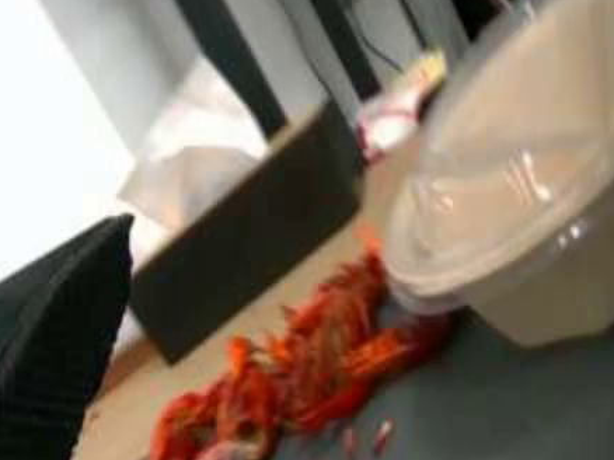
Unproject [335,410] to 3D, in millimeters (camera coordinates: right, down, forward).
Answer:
(15, 69, 347)

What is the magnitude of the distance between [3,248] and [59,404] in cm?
89.4

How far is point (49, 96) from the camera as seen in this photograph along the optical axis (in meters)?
0.837

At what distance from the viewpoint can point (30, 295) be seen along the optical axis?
9.4 cm

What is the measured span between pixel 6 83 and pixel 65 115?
0.080m

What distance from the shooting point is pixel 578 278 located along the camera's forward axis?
27.4 cm

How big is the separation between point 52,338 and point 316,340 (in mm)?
303

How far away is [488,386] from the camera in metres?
0.305

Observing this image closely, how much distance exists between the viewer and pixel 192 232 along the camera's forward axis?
656mm

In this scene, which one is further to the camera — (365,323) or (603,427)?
(365,323)

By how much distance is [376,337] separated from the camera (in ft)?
1.199

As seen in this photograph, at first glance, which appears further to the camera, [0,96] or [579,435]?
[0,96]

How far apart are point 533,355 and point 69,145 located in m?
0.681

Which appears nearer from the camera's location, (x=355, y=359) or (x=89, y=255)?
(x=89, y=255)

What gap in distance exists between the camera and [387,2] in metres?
1.934

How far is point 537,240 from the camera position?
9.66 inches

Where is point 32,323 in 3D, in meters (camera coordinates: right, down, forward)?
(-0.035, 0.009, 0.090)

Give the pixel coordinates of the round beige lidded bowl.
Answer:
(557, 192)
